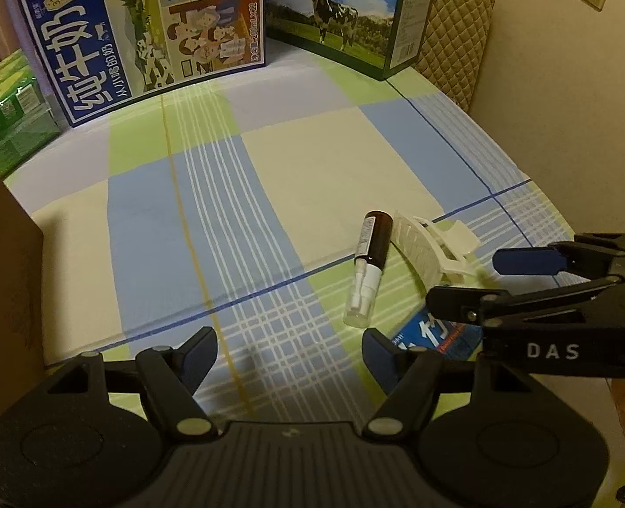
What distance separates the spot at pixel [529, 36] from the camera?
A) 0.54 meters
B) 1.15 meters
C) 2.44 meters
A
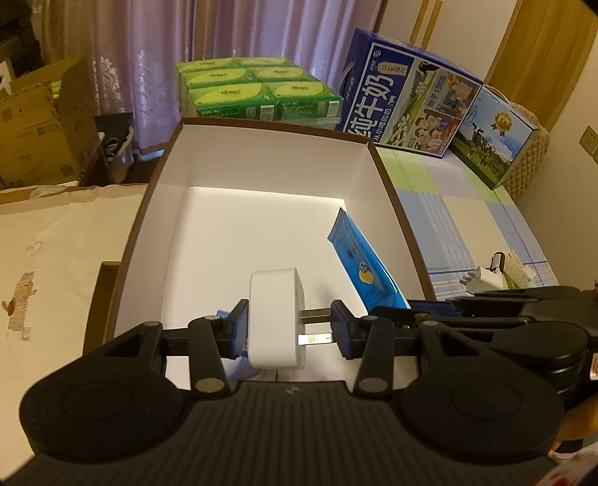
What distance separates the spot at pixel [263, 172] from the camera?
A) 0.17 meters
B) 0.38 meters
B
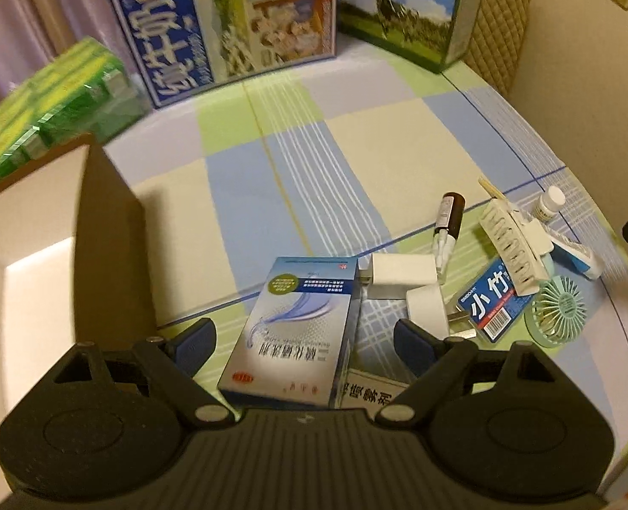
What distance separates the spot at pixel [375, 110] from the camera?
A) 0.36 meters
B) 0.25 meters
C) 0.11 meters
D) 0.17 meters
A
